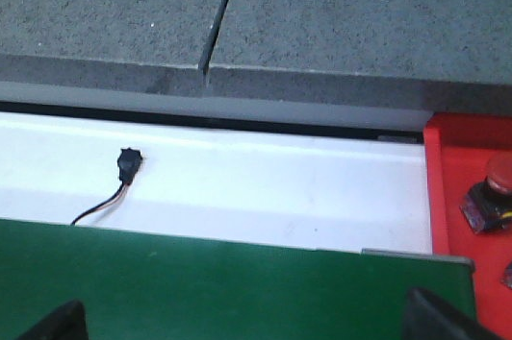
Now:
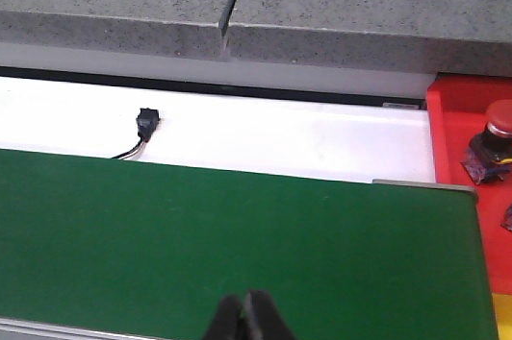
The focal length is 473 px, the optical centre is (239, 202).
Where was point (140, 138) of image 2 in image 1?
[121, 182]
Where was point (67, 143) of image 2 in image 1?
[46, 190]
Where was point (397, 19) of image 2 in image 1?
[392, 56]
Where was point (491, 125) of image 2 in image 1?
[491, 181]
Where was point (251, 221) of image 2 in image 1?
[234, 303]
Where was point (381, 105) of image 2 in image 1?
[376, 138]
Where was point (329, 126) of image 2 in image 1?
[321, 165]
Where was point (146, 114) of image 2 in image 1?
[128, 156]
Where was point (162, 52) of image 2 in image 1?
[141, 91]
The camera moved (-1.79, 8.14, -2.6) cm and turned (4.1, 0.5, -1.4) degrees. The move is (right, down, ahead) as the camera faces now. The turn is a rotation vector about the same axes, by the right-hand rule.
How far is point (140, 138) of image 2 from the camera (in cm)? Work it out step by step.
Same point in image 1: (121, 182)
Lens distortion: small
Corrected for the turn = (121, 182) rotated by (-4.1, -0.5, 1.4) degrees = (117, 213)
Parallax in y = 213 - 138 = 75 px
Pixels from centre = 213 - 202 = 11 px
Depth = (focal length * move down - pixels from centre * move ahead) / parallax = (473 * 8.14 - 11 * (-2.6)) / 75 = (3850.22 - (-28.6)) / 75 = 3878.82 / 75 = 51.7 cm
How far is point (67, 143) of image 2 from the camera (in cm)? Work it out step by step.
Same point in image 1: (46, 190)
Lens distortion: small
Corrected for the turn = (46, 190) rotated by (-4.1, -0.5, 1.4) degrees = (41, 219)
Parallax in y = 219 - 143 = 76 px
Pixels from centre = 219 - 202 = 17 px
Depth = (focal length * move down - pixels from centre * move ahead) / parallax = (473 * 8.14 - 17 * (-2.6)) / 76 = (3850.22 - (-44.2)) / 76 = 3894.42 / 76 = 51.2 cm
